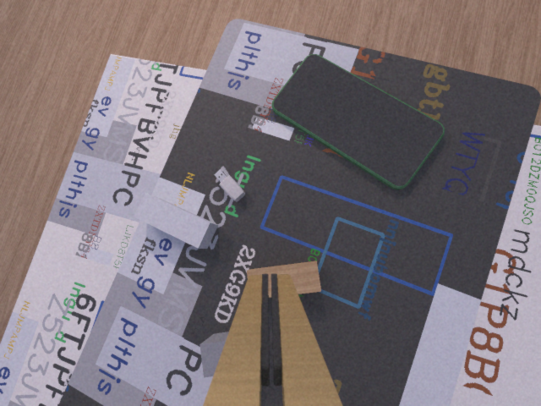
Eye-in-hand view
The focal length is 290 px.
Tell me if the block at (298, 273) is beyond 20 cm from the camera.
yep

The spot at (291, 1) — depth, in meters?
1.353 m

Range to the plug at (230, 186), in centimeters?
28.2 cm

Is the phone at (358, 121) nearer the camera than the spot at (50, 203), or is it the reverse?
the phone at (358, 121)

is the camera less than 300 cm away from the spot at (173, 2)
yep

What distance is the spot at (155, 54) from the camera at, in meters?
1.422 m

